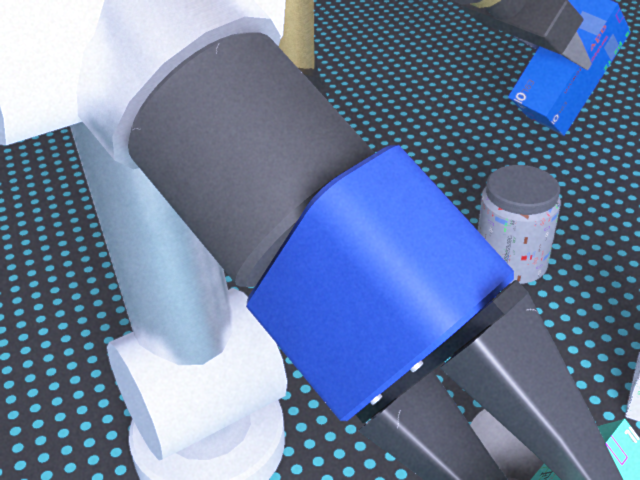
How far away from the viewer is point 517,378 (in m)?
0.251

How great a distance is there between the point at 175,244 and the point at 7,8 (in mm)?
336

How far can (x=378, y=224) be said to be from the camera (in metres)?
0.257

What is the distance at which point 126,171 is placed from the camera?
558mm

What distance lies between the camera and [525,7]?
0.943m

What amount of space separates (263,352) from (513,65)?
34.90 inches

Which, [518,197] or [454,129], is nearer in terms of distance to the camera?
[518,197]

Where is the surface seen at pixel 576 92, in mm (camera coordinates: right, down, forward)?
(350, -201, 1081)

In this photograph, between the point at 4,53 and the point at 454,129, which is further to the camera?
the point at 454,129

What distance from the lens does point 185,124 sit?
281 millimetres

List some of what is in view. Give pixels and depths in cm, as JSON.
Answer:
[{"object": "box", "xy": [563, 79], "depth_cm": 104.5}]

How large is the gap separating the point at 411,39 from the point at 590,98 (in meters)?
0.353

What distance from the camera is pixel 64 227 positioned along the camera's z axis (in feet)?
3.409

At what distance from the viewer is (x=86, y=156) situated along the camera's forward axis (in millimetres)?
566

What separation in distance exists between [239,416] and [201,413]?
44mm

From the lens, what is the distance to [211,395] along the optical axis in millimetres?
648

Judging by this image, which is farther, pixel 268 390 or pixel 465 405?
pixel 465 405

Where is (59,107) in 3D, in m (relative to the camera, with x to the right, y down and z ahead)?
(-0.099, -0.050, 0.302)
